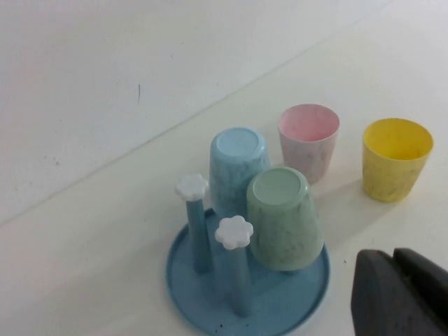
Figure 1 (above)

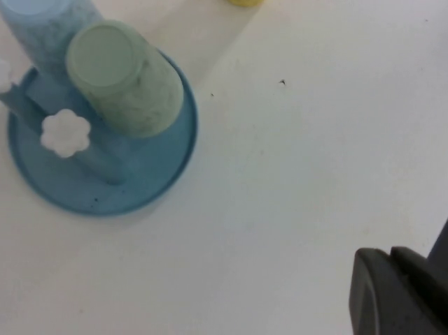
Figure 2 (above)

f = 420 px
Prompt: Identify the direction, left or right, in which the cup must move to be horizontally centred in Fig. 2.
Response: right

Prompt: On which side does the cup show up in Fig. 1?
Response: right

